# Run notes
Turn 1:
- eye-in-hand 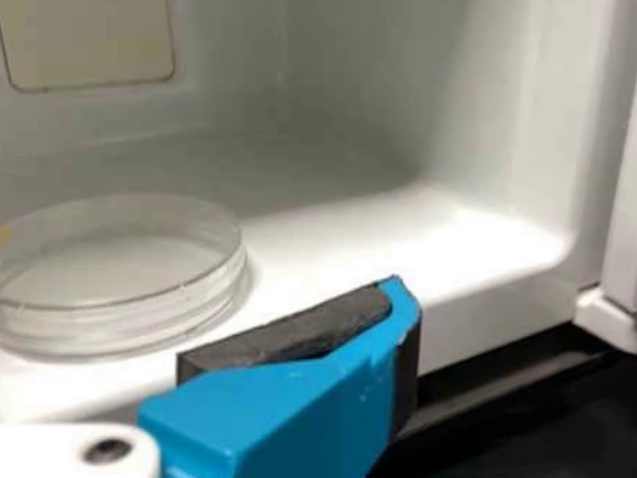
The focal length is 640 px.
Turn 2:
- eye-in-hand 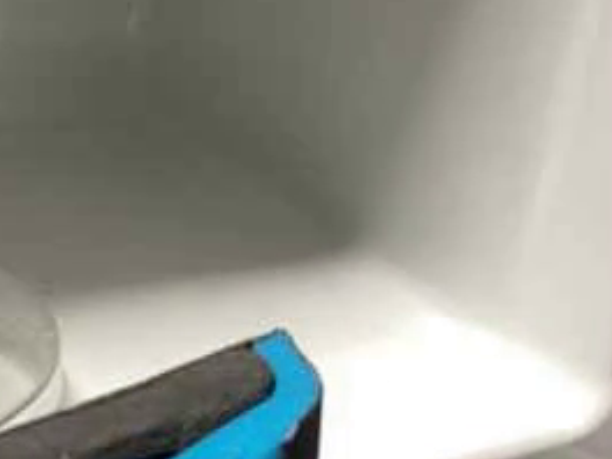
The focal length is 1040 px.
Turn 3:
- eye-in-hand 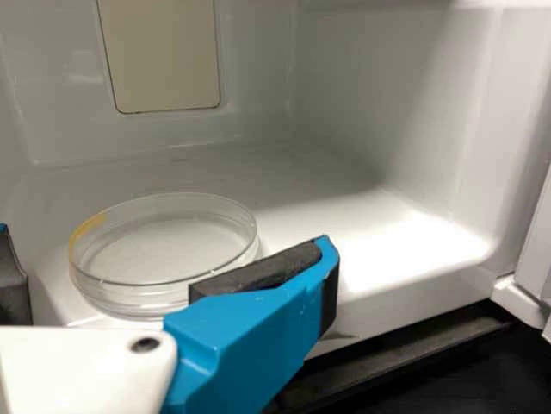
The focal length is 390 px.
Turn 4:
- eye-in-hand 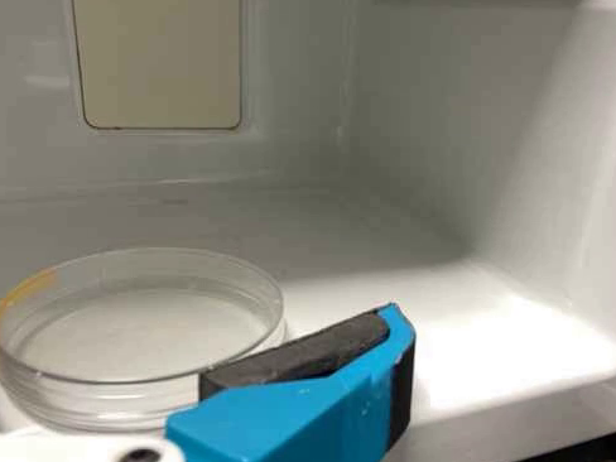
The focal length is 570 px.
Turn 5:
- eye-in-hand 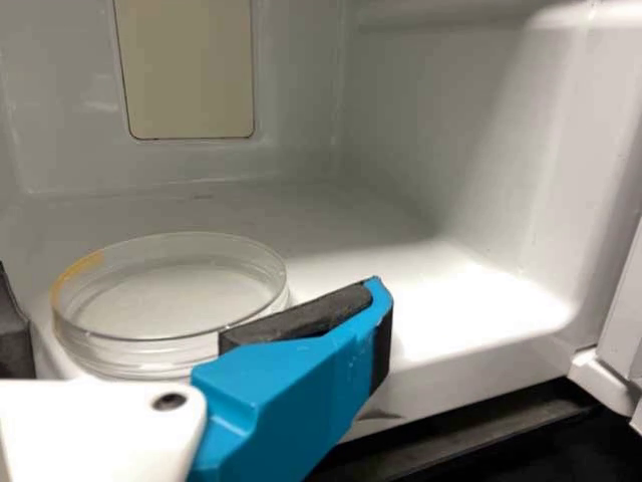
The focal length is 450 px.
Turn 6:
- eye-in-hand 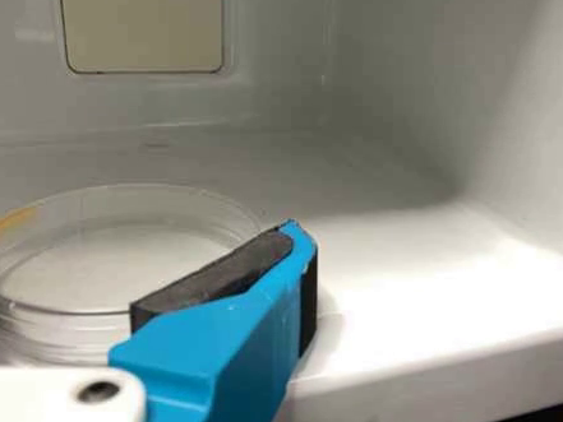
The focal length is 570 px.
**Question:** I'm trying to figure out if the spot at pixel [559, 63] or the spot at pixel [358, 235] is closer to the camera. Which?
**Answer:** The spot at pixel [559, 63] is closer.

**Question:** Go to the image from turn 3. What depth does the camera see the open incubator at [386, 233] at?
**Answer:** It's 9.7 in away.

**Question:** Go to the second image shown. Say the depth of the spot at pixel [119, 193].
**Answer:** 15.2 in or so.

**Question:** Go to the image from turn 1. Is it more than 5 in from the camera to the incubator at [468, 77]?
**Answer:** Yes.

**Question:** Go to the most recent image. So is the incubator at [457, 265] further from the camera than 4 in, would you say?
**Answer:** Yes.

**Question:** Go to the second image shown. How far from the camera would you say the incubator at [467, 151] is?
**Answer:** Depth: 11.7 in.

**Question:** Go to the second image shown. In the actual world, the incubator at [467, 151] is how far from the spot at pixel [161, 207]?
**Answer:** It's about 5.0 in.

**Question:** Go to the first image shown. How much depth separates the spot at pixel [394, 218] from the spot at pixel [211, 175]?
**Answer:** Looks like 2.9 in.

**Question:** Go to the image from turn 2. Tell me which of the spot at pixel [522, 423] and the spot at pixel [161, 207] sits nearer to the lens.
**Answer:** Pretty sure it's the spot at pixel [522, 423].

